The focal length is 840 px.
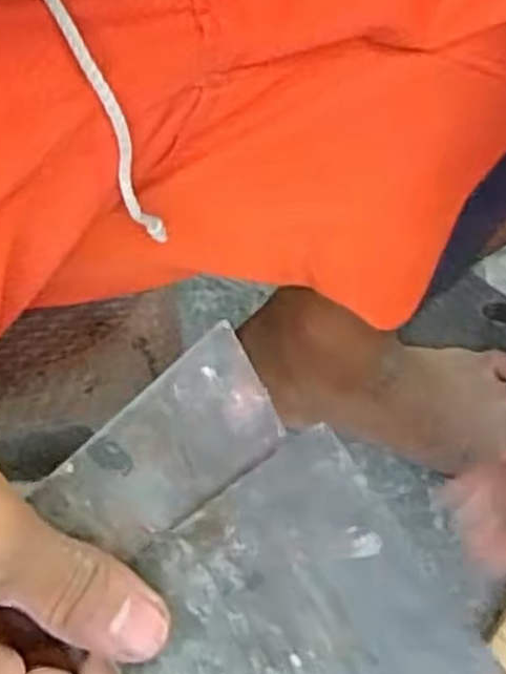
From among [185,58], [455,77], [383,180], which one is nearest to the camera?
[185,58]

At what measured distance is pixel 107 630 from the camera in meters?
0.249

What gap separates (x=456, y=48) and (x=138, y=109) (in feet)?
0.422

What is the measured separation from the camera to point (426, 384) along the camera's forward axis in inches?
21.42

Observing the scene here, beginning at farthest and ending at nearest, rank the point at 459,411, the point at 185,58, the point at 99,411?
1. the point at 459,411
2. the point at 99,411
3. the point at 185,58

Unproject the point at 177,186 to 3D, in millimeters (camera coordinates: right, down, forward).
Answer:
(-32, -66, 365)

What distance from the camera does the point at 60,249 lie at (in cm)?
33.4

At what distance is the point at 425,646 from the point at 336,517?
4.9 cm

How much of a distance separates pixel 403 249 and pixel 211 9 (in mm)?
163

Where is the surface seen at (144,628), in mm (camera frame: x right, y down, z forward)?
(-31, 84, 251)

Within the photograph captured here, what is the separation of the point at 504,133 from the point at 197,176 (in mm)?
141

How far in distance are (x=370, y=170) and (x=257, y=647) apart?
0.217 meters

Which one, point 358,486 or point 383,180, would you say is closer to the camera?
point 358,486

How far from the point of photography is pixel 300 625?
26.1 cm

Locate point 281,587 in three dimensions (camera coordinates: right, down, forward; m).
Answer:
(0.010, 0.078, 0.269)

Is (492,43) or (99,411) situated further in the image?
(99,411)

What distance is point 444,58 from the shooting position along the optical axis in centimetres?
33.5

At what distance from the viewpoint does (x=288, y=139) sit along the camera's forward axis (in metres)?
0.363

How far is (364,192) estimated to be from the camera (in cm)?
39.3

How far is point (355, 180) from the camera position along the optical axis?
38.6 centimetres

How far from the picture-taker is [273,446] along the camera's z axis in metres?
0.307

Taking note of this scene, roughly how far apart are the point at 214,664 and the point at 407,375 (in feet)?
1.033

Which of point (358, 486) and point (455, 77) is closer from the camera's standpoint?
point (358, 486)
